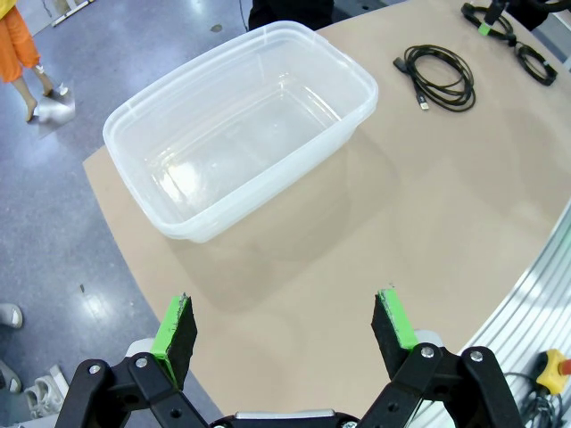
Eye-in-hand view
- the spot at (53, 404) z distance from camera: 1021 mm
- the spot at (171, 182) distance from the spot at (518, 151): 628 mm
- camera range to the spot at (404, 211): 455 mm
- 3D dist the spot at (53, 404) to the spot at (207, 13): 2498 mm
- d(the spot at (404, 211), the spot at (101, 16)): 2805 mm
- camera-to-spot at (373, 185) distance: 468 mm
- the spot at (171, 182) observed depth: 457 mm
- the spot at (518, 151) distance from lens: 502 mm
